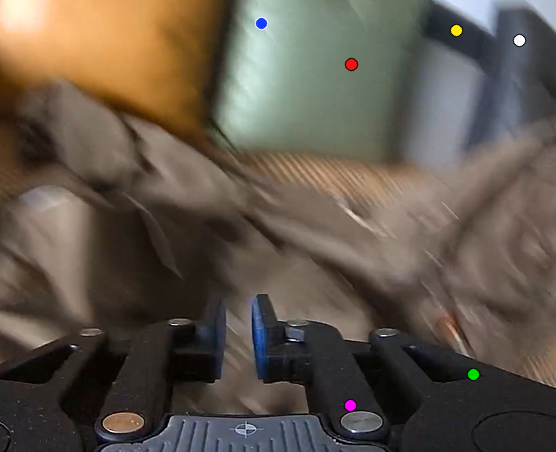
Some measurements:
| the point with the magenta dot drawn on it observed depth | 67 mm |
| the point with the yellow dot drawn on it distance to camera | 857 mm |
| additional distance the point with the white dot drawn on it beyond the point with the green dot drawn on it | 714 mm |
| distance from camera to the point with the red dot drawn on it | 674 mm |
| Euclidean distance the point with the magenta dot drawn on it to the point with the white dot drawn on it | 1052 mm |
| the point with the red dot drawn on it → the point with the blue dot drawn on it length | 176 mm |
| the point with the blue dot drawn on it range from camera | 614 mm |
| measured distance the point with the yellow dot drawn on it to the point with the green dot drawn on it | 1020 mm |
